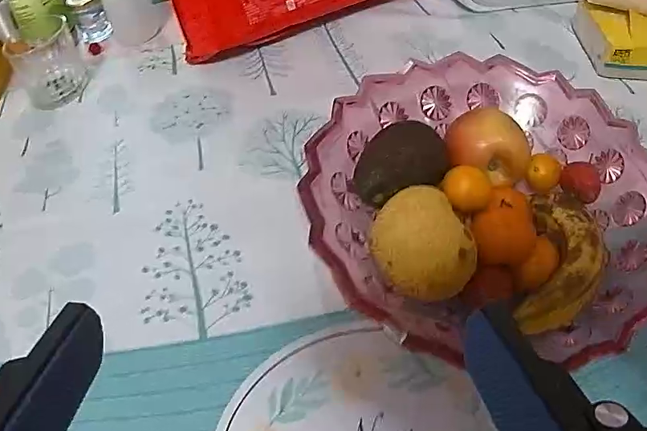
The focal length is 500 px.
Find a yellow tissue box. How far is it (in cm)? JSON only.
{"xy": [637, 38], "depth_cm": 42.0}
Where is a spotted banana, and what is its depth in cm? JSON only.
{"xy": [573, 266], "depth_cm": 26.9}
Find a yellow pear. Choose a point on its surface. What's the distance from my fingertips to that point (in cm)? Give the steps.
Where the fingertips would meet: pixel (276, 305), depth ≈ 13.1 cm
Yellow pear: pixel (421, 244), depth ≈ 26.9 cm
Ahead = object depth − fingertip depth = 26.9 − 13.1 = 13.8 cm
Right of the fingertips ≈ 8.1 cm
Down from the fingertips ≈ 0.3 cm
Straight-line distance = √(ahead² + right² + down²) = √(13.8² + 8.1² + 0.3²) = 16.0 cm
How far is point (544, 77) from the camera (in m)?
0.37
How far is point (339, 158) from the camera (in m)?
0.35
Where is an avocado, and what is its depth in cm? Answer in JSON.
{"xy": [400, 158], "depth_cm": 32.2}
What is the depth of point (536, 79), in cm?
37.3
